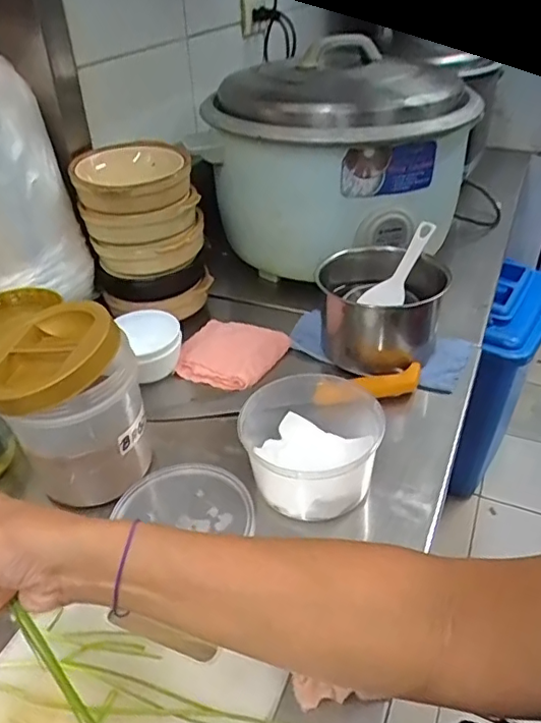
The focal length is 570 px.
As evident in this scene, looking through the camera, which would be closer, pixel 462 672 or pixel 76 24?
pixel 462 672

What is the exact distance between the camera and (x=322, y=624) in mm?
310

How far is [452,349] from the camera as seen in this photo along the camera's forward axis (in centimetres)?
81.1

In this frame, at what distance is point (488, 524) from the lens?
5.489ft

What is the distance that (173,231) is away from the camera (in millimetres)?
824

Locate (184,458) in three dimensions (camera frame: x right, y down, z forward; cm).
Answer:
(-13.3, 15.0, 88.0)

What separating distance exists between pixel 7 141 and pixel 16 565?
53.9 centimetres

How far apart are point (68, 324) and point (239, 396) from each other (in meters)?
0.245

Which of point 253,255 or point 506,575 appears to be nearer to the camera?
point 506,575

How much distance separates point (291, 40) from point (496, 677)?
3.977ft

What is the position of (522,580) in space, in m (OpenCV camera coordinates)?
(0.132, 0.115, 0.299)

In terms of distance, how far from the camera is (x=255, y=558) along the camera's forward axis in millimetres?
328

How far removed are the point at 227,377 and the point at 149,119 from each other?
2.190ft

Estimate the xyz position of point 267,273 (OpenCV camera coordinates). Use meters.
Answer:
(-0.004, -0.154, 1.001)

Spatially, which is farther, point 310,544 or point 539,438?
point 539,438

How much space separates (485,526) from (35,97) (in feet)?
5.101

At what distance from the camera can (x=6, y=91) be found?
681 millimetres

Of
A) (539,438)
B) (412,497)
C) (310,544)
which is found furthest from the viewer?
(539,438)

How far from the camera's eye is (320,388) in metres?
0.668

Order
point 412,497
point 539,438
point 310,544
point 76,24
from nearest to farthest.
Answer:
1. point 310,544
2. point 412,497
3. point 76,24
4. point 539,438

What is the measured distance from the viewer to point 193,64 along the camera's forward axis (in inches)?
40.11

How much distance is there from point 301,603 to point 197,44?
990 millimetres

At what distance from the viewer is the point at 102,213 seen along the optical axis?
77.6 centimetres
